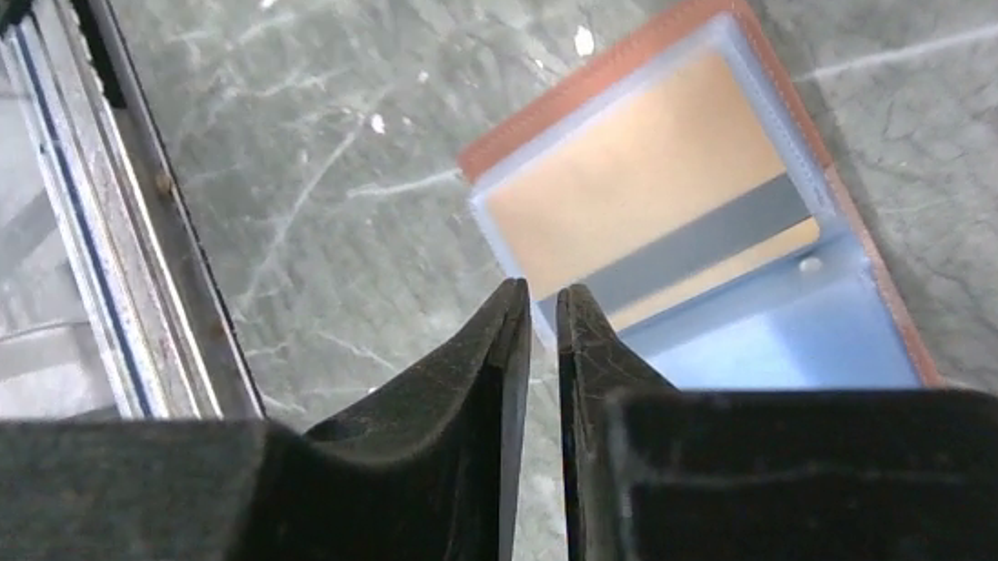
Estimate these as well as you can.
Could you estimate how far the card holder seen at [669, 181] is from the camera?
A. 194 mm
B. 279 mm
A. 194 mm

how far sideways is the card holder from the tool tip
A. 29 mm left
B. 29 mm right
B. 29 mm right

